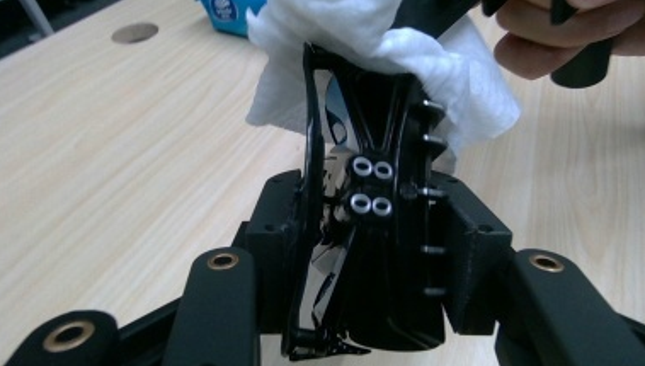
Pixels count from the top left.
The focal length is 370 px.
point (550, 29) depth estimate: 14 centimeters.
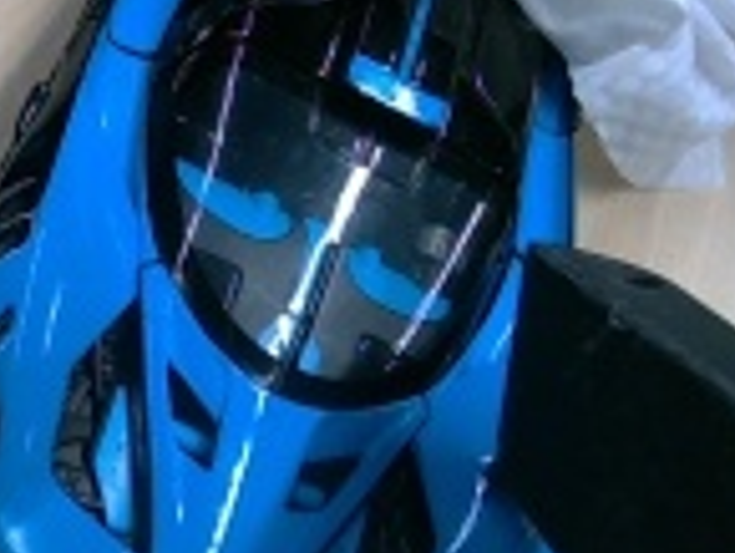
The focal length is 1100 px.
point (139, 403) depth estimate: 9 centimeters.
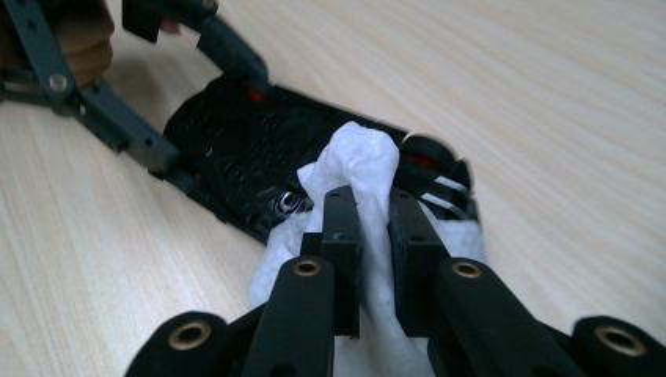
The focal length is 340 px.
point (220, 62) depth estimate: 18 centimeters.
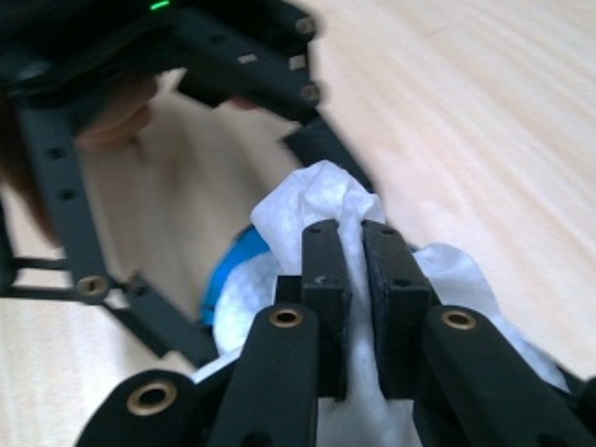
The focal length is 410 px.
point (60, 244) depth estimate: 10 centimeters.
